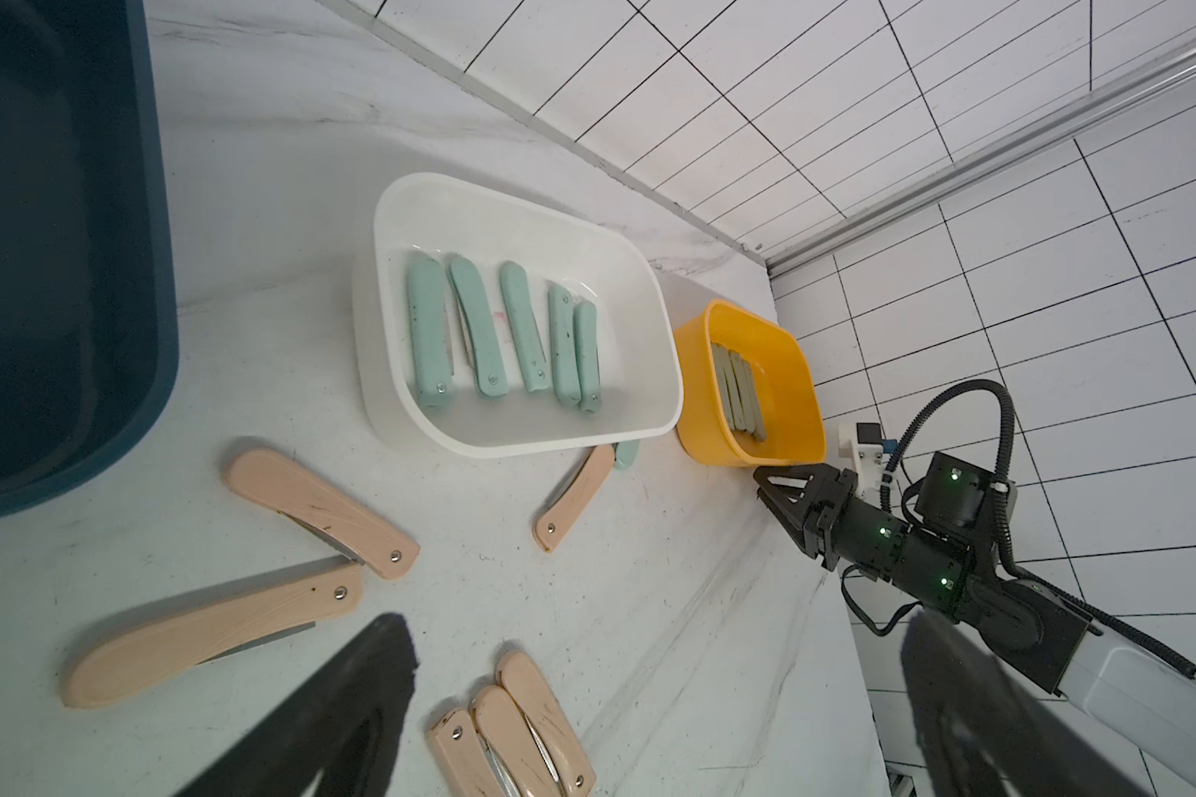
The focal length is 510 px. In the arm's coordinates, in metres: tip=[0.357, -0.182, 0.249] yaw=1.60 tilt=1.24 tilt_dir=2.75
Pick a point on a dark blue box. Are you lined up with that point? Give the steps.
Dark blue box: at (148, 207)
Spot straight below the gripper: (243, 668)
Offset right in the image ≈ -0.101 m
Offset up in the image ≈ 0.137 m
Image right, in the arm's axes = (cos(yaw), sin(yaw)) = (cos(1.60), sin(1.60)) = (-0.029, 1.000)
Image up, in the arm's axes = (-sin(yaw), cos(yaw)) = (-1.000, -0.029)
Move = offset right × image right + offset up × image up = -0.101 × (-0.029, 1.000) + 0.137 × (-1.000, -0.029) = (-0.134, -0.105) m
Target = tip + move = (0.357, -0.182) + (-0.134, -0.105) = (0.223, -0.287) m
Length of the move = √((-0.134)² + (-0.105)²) = 0.170 m
Lined up (within 0.02 m)? 0.170 ≥ 0.02, so no
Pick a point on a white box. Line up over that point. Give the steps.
White box: at (525, 446)
Spot straight below the gripper: (243, 668)
Offset right in the image ≈ 0.083 m
Offset up in the image ≈ 0.104 m
Image right, in the arm's axes = (cos(yaw), sin(yaw)) = (cos(1.60), sin(1.60)) = (-0.029, 1.000)
Image up, in the arm's axes = (-sin(yaw), cos(yaw)) = (-1.000, -0.029)
Move = offset right × image right + offset up × image up = 0.083 × (-0.029, 1.000) + 0.104 × (-1.000, -0.029) = (-0.106, 0.080) m
Target = tip + move = (0.357, -0.182) + (-0.106, 0.080) = (0.251, -0.102) m
Length of the move = √((-0.106)² + 0.080²) = 0.133 m
Already lined up (within 0.02 m)? 0.133 ≥ 0.02, so no
